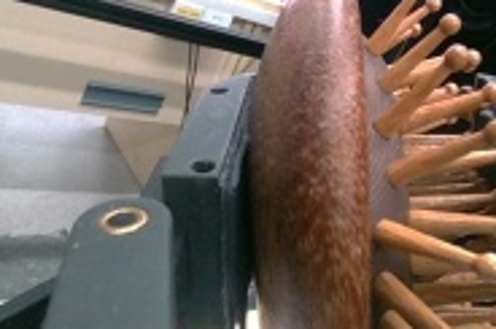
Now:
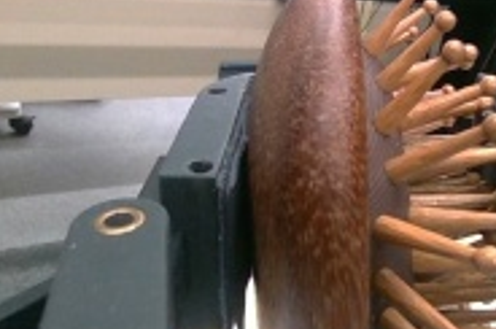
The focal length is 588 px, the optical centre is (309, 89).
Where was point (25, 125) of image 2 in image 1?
out of view
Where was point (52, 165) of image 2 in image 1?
out of view
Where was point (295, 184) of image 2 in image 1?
on the gripper
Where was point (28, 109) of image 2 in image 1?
out of view
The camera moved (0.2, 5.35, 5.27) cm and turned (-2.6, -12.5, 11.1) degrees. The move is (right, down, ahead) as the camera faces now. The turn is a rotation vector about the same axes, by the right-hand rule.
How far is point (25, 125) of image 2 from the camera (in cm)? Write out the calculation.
Match in image 1: out of view, so can't triangulate
Depth by eye ~ 172.6 cm
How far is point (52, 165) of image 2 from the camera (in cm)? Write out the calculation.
Match in image 1: out of view, so can't triangulate
Depth by eye ~ 161.3 cm
